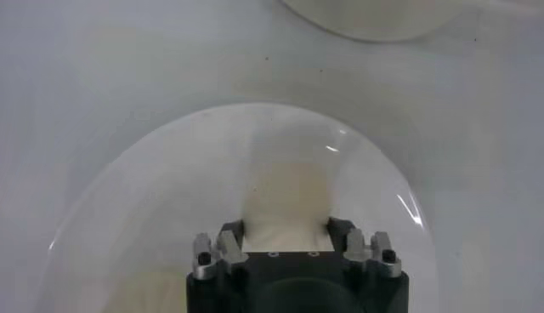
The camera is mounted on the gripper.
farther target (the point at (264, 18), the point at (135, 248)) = the point at (264, 18)
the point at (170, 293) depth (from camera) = 21.8 centimeters
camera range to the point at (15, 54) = 20.7 centimeters
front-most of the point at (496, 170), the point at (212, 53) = the point at (212, 53)
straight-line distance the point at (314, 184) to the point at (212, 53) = 14.1 centimeters
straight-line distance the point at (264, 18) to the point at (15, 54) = 19.4 centimeters
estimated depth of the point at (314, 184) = 23.7 centimeters
